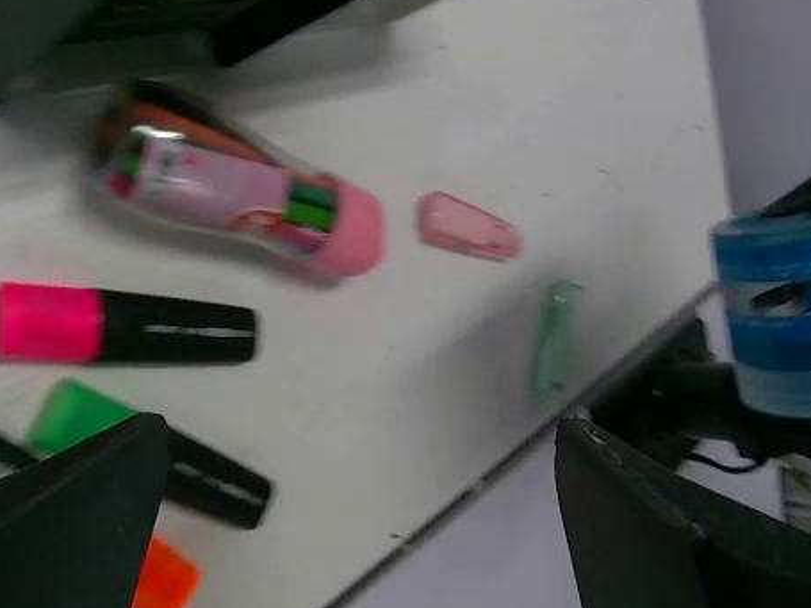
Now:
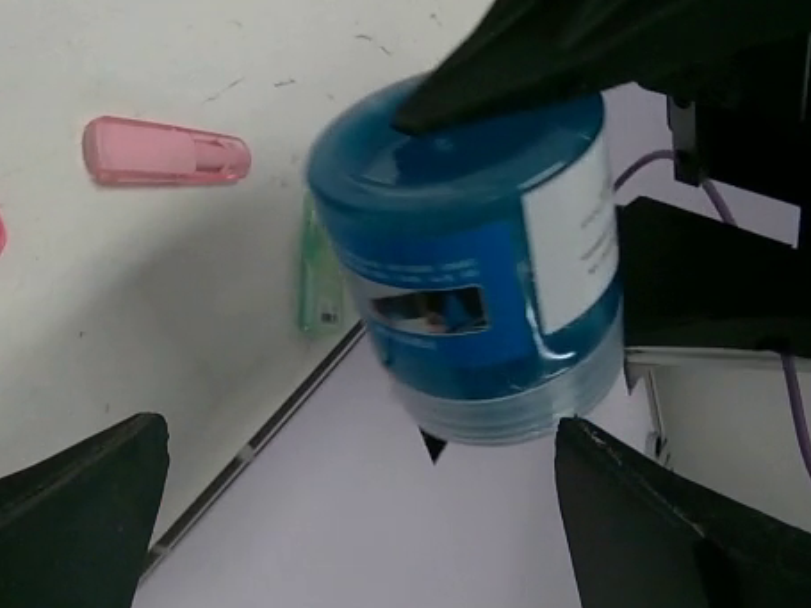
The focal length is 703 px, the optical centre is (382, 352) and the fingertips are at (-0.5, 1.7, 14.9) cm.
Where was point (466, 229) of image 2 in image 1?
out of view
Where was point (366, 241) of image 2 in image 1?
[758, 253]
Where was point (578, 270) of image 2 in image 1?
out of view
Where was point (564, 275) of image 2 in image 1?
out of view
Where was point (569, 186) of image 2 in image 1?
out of view
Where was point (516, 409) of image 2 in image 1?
out of view
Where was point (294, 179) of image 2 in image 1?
[543, 269]
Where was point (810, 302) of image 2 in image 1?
out of view
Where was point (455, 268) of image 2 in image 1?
out of view
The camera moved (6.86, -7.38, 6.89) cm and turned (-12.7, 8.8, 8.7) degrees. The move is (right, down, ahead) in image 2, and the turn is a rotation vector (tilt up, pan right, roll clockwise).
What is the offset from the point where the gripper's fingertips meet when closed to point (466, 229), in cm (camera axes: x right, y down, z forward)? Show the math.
Match in image 1: out of view, so can't triangulate
Depth ≈ 13.1 cm
Right of the camera = (x - centre x) · depth / focal length = (466 - 382) · 13.1 / 703 = 1.6 cm
Down from the camera = (y - centre y) · depth / focal length = (229 - 352) · 13.1 / 703 = -2.3 cm
Offset = (right, down, depth) - fingertips = (1.6, -2.3, 13.1) - (-0.5, 1.7, 14.9) = (2.1, -4.0, -1.8) cm
Between the fingers? no
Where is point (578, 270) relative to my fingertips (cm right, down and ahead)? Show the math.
Match in image 1: out of view, so can't triangulate
Depth ≈ 14.5 cm
Right of the camera = (x - centre x) · depth / focal length = (578 - 382) · 14.5 / 703 = 4.0 cm
Down from the camera = (y - centre y) · depth / focal length = (270 - 352) · 14.5 / 703 = -1.7 cm
Offset = (right, down, depth) - fingertips = (4.0, -1.7, 14.5) - (-0.5, 1.7, 14.9) = (4.5, -3.4, -0.4) cm
Between the fingers? no
